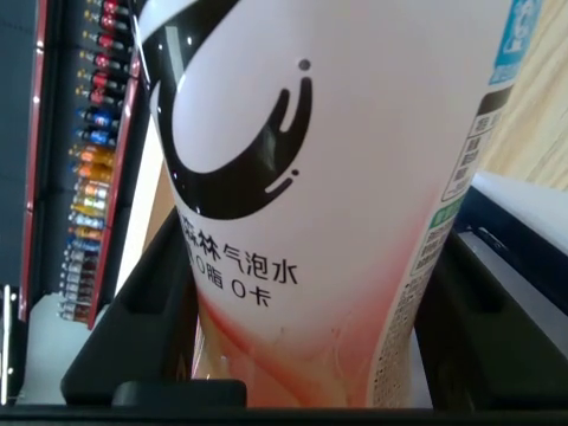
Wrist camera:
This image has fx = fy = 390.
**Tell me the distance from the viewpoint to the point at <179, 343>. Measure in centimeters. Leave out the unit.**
8.0

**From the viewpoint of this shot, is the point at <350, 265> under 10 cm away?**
Yes.

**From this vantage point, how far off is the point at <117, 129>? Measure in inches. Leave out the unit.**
73.0

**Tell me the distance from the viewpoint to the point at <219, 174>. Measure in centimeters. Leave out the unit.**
6.5

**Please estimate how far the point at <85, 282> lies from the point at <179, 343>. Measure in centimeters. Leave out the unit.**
240.4

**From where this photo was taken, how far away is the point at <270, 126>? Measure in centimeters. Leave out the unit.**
5.8

